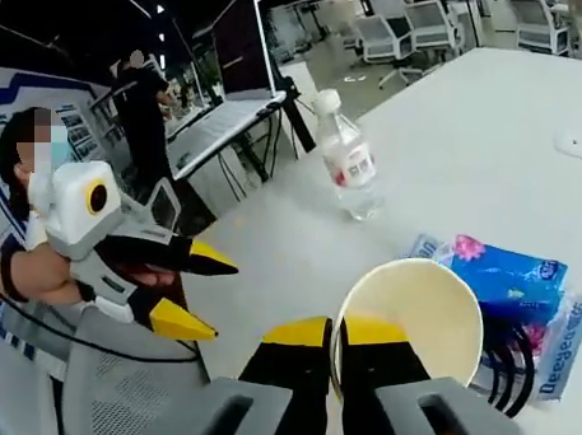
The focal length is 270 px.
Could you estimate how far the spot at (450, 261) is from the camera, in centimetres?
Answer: It's about 22.5 centimetres away.
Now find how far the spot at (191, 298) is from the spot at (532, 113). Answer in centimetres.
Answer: Close to 69.4 centimetres.
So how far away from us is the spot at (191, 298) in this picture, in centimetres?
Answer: Approximately 40.1 centimetres.
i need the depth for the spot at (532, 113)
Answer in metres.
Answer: The spot at (532, 113) sits about 0.321 metres away.
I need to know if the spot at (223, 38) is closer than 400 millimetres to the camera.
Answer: no
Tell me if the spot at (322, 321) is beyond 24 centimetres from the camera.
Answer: no
